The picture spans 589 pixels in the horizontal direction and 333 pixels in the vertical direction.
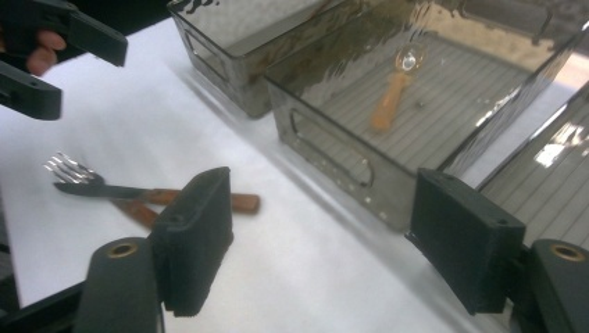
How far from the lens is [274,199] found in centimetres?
26.0

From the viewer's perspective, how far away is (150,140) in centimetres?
31.8

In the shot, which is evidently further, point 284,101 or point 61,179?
point 61,179

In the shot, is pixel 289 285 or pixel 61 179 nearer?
pixel 289 285

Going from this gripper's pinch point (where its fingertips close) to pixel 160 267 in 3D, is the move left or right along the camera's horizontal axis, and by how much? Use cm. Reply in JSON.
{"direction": "left", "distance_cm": 3.8}

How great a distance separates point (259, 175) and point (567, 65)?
1.134 ft

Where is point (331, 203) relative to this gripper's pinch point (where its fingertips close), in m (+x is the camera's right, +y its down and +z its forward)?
(0.022, 0.024, 0.139)

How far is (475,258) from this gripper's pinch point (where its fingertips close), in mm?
55

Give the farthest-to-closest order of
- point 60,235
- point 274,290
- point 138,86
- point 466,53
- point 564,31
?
point 138,86 > point 466,53 > point 564,31 > point 60,235 > point 274,290

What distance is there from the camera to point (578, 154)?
254 mm

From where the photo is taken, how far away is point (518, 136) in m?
0.271

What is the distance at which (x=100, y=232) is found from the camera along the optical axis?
0.843ft

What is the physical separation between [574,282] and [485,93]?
0.306 meters

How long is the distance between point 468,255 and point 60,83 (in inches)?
19.72

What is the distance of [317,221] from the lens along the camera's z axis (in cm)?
24.3

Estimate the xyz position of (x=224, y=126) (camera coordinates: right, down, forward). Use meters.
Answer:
(-0.074, -0.042, 0.320)

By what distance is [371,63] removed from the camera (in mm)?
342

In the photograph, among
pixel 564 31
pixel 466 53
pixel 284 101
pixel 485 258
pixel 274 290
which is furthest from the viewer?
pixel 466 53

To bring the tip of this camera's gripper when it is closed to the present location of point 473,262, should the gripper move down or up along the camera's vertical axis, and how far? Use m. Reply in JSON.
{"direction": "down", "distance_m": 0.017}

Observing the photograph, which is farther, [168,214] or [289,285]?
[289,285]

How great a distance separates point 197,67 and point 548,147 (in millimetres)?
374

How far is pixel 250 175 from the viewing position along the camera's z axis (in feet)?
0.910

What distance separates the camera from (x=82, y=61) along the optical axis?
429 mm

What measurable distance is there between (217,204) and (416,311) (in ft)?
0.569

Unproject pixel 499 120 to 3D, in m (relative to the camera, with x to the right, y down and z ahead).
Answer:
(0.148, -0.034, 0.216)

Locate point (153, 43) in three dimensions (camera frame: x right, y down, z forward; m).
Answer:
(-0.206, -0.180, 0.439)

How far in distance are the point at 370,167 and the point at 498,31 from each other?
0.262m
